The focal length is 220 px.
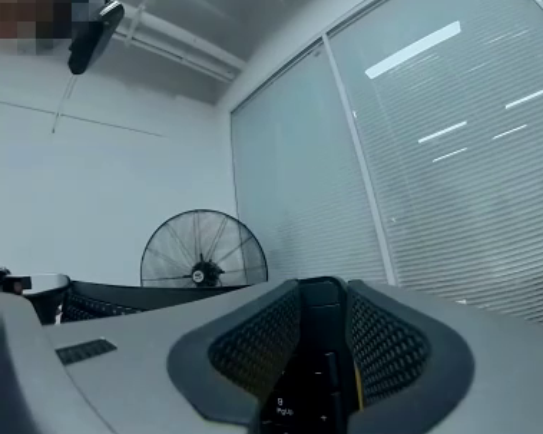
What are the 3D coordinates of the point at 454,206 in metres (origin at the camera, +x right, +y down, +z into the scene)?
(0.671, -0.010, 0.628)

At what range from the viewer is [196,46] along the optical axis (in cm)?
141.9

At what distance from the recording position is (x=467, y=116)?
1.797ft

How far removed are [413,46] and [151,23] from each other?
1716 mm

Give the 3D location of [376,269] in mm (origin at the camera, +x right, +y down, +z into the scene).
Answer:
(450, 251, 896)

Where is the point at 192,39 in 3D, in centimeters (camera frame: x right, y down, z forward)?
(-69.4, -131.2, 136.1)

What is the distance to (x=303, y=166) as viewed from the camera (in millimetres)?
1209

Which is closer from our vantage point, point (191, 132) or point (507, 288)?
point (507, 288)

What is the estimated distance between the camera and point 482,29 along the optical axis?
0.411 m

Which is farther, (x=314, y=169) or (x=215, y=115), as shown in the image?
(x=215, y=115)

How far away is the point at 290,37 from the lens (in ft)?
4.214

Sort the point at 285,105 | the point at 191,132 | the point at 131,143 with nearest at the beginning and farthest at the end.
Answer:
the point at 285,105 < the point at 131,143 < the point at 191,132

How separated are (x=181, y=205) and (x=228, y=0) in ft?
6.656

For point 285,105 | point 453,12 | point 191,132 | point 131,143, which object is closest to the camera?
point 453,12

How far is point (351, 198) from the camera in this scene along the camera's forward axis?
0.976m

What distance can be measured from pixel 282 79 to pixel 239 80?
0.600m

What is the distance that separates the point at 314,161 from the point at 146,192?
1.193 meters

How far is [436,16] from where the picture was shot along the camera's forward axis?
54.7cm

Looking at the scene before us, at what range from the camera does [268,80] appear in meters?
1.455

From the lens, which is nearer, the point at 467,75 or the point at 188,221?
the point at 467,75

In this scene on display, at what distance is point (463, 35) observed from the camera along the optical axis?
48.0 centimetres

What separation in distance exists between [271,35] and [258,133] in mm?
893

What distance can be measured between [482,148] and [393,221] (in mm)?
468
